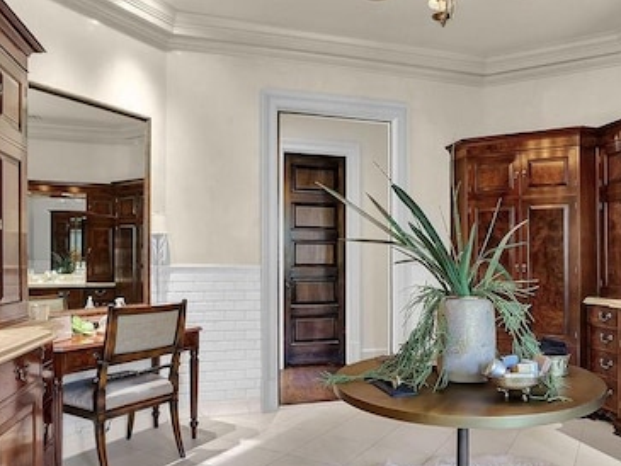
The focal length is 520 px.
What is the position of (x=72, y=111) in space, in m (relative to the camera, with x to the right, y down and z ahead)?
(-1.48, -0.76, 3.52)

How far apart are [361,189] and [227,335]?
2.49 metres

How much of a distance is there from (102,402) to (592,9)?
4.13 metres

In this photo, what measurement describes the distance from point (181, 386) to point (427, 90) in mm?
3216

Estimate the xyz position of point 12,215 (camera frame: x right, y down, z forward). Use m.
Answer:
(-1.31, -0.07, 2.49)

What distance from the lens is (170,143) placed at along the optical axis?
4.14 m

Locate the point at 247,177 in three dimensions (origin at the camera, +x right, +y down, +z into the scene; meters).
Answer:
(-0.48, -0.43, 4.25)

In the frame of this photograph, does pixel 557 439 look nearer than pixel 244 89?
Yes

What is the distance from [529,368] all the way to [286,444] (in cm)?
224

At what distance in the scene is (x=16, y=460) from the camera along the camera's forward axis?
1.98 m

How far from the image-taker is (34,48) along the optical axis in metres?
2.68

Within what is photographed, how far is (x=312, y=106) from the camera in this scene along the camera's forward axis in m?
4.38

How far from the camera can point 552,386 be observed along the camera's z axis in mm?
1542

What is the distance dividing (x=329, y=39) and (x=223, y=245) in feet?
6.18

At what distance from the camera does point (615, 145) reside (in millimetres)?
3609

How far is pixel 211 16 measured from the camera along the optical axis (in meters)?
4.12

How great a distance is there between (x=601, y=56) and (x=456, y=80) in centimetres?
121

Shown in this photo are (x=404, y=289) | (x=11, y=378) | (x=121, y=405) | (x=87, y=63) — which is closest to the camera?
(x=11, y=378)

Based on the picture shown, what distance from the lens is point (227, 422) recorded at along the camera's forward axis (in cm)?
392

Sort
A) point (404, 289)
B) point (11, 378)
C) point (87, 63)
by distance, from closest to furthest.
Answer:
1. point (11, 378)
2. point (87, 63)
3. point (404, 289)

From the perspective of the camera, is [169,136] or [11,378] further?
[169,136]

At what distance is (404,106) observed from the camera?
4.55m
